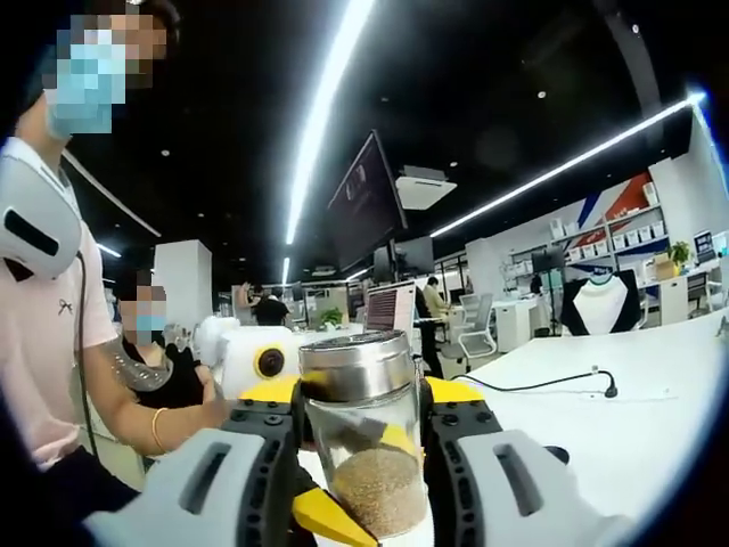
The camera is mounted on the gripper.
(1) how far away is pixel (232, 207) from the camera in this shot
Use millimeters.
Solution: Depth: 3464 millimeters.
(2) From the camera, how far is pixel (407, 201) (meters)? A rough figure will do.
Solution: I'd say 3.49 meters.
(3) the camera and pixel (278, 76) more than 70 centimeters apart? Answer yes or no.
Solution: Yes
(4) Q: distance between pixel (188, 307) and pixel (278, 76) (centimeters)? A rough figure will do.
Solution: Best guess: 452 centimeters.
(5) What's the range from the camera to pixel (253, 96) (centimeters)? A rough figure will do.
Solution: Roughly 157 centimeters from the viewpoint.
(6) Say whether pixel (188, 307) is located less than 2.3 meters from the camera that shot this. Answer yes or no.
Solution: No
